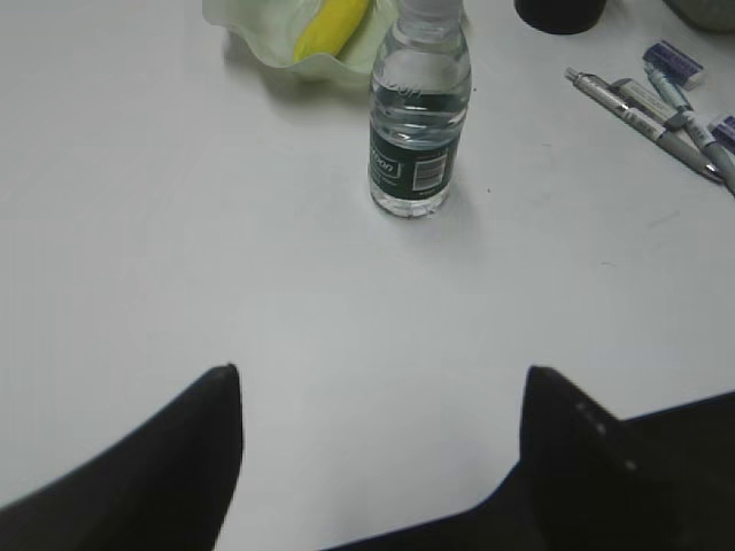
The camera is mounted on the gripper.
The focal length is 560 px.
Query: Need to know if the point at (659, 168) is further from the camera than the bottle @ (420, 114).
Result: Yep.
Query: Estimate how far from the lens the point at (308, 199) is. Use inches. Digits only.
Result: 16.1
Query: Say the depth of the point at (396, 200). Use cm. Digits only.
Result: 37.5
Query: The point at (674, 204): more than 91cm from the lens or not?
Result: Nope.
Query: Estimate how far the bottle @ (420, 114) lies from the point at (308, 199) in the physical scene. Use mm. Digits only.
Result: 128
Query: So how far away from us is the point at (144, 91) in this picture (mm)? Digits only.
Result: 463
